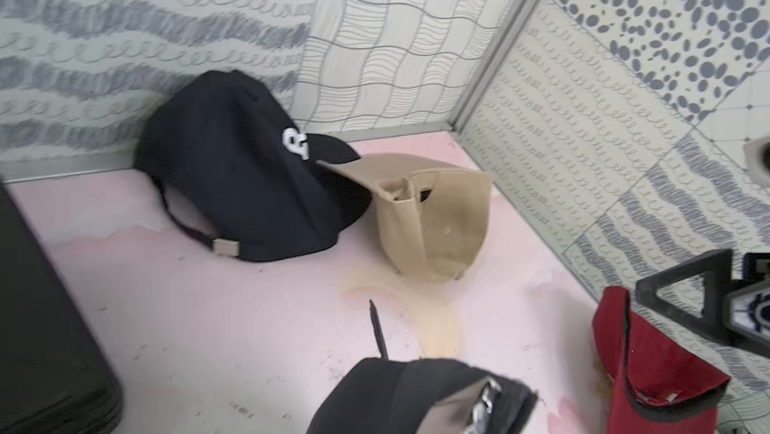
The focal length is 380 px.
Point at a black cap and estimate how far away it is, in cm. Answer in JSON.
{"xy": [223, 146], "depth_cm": 33.5}
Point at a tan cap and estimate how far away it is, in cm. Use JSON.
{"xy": [431, 198], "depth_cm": 48.7}
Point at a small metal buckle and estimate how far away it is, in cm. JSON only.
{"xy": [227, 247], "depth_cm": 35.1}
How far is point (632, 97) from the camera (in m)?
0.603
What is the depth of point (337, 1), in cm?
43.0
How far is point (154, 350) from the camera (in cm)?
29.1
